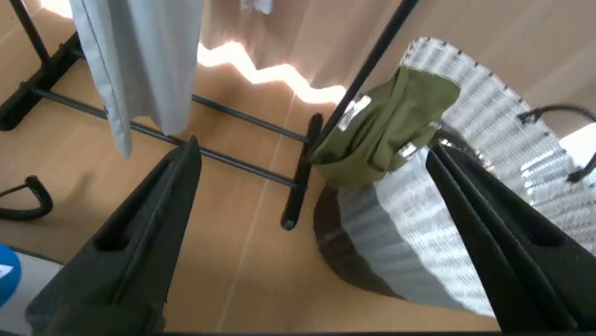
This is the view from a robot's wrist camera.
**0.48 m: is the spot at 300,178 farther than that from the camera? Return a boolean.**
True

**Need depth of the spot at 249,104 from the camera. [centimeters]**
91.0 cm.

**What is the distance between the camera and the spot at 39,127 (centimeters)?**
71.5 cm.

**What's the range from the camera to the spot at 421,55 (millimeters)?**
630 mm.

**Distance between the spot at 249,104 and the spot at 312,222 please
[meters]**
0.383 m.

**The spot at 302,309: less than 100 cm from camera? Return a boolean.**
True

